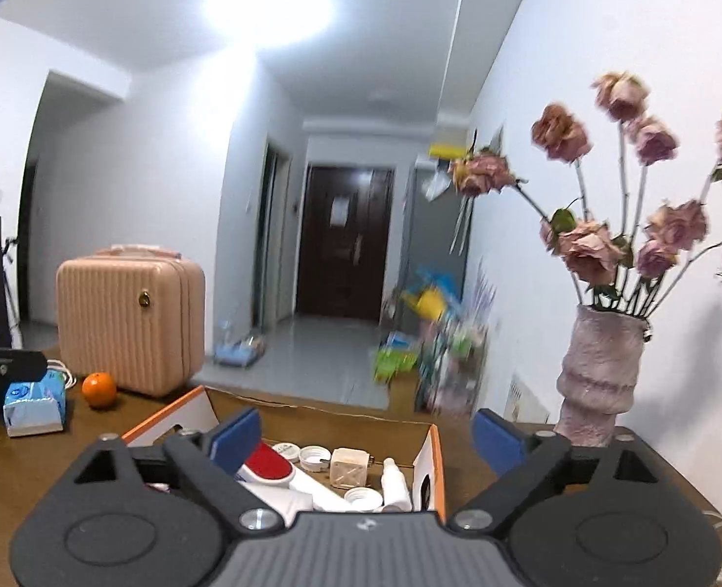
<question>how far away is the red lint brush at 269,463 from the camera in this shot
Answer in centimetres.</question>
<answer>37.2 cm</answer>
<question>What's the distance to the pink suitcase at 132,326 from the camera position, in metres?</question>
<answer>0.515 m</answer>
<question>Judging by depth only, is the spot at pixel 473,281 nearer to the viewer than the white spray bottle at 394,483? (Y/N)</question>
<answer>N</answer>
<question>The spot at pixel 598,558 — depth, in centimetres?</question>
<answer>3.5 cm</answer>
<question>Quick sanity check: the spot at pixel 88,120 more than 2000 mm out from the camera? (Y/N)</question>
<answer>Y</answer>
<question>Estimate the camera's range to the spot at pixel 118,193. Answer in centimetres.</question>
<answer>270.8 cm</answer>
